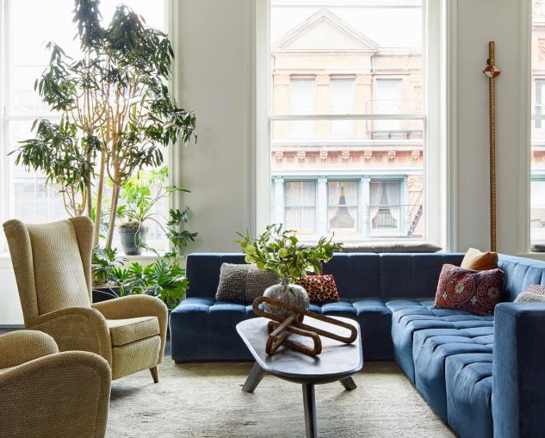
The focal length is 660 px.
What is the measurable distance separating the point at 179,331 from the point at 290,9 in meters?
3.26

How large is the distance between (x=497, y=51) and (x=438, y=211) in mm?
1525

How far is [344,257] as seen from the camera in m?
5.22

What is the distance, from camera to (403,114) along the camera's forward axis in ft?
20.1

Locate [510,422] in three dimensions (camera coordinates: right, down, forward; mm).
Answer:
(824, 703, 2217)

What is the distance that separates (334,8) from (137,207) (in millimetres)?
2591

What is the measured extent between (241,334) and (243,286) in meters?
1.36

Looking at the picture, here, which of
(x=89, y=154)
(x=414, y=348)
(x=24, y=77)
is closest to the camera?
(x=414, y=348)

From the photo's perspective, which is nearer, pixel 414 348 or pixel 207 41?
pixel 414 348

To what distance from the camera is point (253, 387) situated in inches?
152

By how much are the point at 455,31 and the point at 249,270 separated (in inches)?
113

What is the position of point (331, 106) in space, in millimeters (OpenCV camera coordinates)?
(551, -1054, 6211)

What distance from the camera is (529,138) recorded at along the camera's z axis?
5.81 m

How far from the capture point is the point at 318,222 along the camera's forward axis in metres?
6.21

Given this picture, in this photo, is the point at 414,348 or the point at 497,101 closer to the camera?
the point at 414,348

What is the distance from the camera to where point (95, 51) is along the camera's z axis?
5551 mm

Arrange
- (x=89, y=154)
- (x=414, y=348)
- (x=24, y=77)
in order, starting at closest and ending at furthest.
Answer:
1. (x=414, y=348)
2. (x=89, y=154)
3. (x=24, y=77)

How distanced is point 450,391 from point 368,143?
3554 millimetres

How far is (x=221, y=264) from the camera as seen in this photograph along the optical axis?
5.23 meters

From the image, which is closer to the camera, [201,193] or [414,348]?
[414,348]

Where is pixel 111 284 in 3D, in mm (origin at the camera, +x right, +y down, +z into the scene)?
(-1253, 514, 5303)

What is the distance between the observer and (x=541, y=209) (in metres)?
6.01

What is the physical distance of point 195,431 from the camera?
321 centimetres
